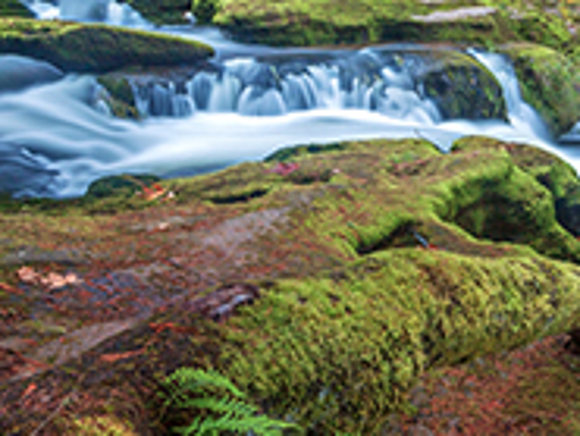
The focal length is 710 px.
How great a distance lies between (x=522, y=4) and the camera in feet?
44.2

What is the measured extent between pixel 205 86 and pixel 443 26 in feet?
14.8

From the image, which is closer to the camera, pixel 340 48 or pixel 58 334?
pixel 58 334

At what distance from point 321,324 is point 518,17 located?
1227 cm

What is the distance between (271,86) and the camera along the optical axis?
439 inches

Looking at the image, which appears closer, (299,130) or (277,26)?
(299,130)

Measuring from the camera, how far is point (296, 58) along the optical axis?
1197cm

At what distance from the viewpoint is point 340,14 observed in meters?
13.1

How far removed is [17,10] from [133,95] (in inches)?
182

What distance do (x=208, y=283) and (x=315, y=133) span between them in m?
6.92

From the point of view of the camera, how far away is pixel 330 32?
42.7 ft

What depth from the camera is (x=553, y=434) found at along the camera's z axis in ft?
9.10

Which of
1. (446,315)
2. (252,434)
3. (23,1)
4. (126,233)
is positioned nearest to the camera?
(252,434)

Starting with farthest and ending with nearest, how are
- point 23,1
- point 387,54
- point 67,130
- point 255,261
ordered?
point 23,1 > point 387,54 > point 67,130 > point 255,261

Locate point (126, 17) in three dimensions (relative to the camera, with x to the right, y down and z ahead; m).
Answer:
(-2.82, -3.79, 14.45)

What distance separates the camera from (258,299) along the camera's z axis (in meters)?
2.33

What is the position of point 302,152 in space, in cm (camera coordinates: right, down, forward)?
(18, -65, 721)

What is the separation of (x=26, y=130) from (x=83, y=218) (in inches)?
183

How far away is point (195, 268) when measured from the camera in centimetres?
396

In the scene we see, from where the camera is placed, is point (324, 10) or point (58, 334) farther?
point (324, 10)

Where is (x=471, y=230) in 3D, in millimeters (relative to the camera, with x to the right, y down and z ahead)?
(1261, 96, 4843)

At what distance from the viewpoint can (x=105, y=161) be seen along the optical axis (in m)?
9.17

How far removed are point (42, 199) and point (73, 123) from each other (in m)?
2.67
